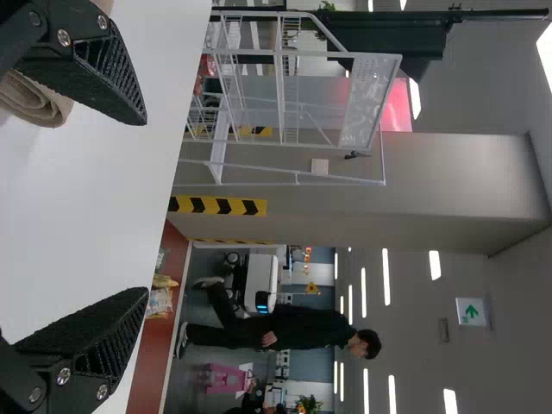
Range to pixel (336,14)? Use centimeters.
The camera is 201.3 centimeters from pixel (336,14).
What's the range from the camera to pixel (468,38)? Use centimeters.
Maybe 355.9 centimeters.
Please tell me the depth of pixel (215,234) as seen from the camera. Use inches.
Estimated at 113.6 inches.
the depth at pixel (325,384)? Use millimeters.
I'd estimate 8889 millimeters.
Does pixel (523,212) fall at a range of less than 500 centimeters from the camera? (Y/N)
Y
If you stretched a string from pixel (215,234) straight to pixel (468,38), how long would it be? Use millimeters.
My estimate is 3316 millimeters.
